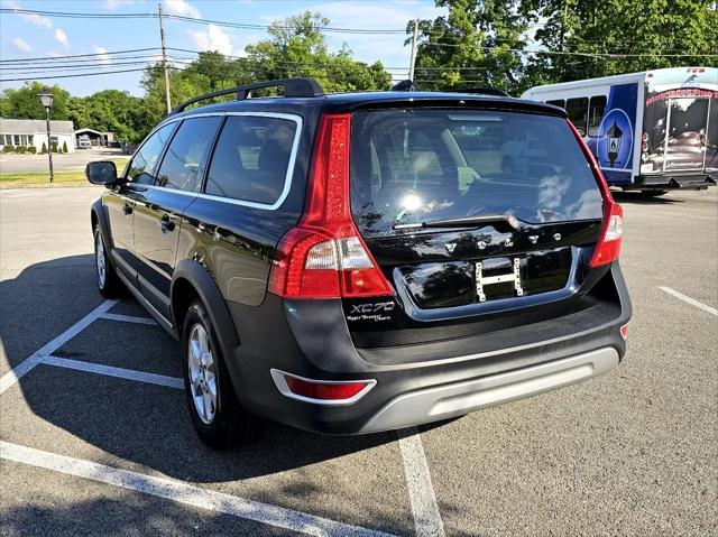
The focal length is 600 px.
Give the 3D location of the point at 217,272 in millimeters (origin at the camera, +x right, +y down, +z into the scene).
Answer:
(-685, 22, 2900)

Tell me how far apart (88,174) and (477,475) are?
4.07 m

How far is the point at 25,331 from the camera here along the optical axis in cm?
502

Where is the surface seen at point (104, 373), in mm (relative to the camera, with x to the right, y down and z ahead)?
(-1748, 725, 4133)

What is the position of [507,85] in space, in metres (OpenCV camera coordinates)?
(9.37, -11.53, 37.88)

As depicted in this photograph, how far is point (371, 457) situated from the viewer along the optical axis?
3074 millimetres

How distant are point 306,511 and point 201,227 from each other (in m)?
1.49

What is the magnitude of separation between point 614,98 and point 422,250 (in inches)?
559

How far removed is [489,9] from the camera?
121 feet

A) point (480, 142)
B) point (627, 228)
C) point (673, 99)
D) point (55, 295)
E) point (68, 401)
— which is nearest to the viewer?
point (480, 142)

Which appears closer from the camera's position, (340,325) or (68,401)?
(340,325)

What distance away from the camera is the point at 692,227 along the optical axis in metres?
11.1

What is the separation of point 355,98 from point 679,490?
2.32 meters

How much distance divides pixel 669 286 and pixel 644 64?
2907 centimetres

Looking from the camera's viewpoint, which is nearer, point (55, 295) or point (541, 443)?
point (541, 443)

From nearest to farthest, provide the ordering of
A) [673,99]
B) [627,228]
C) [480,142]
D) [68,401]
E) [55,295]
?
[480,142], [68,401], [55,295], [627,228], [673,99]

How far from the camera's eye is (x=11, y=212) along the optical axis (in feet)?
44.1

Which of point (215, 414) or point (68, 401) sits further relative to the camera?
point (68, 401)

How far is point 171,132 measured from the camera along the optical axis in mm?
4270

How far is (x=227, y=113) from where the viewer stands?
341 cm

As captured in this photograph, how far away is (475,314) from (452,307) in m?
0.12

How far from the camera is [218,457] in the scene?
3.05 meters

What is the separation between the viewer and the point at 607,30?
32.0 meters
